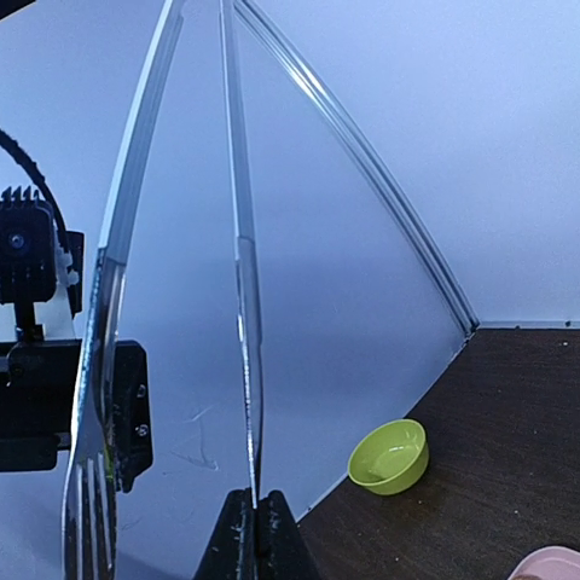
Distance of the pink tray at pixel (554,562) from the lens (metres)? 0.232 metres
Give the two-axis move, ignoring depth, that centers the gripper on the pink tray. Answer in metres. 0.265 metres to the right / 0.227 metres down
